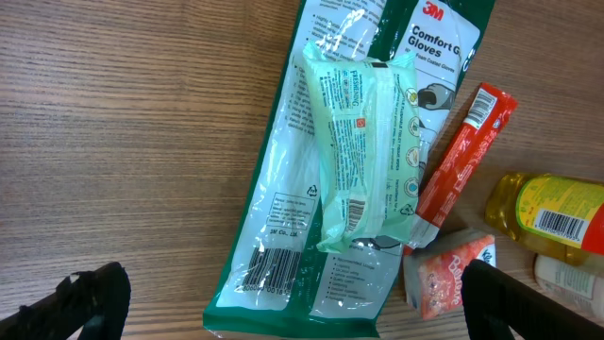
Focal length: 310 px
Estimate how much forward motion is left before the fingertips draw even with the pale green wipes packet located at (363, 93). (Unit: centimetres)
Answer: 10.9 centimetres
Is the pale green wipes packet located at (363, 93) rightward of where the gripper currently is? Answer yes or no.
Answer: yes
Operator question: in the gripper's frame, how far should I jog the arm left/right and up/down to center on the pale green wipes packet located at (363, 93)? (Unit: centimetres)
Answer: right by 3.6 centimetres / up by 3.4 centimetres
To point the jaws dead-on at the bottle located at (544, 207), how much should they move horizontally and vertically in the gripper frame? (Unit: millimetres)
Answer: right by 183 millimetres / down by 54 millimetres
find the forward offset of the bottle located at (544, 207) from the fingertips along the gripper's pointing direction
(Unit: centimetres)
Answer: 12.5 centimetres
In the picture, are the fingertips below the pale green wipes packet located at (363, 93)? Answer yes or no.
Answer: yes
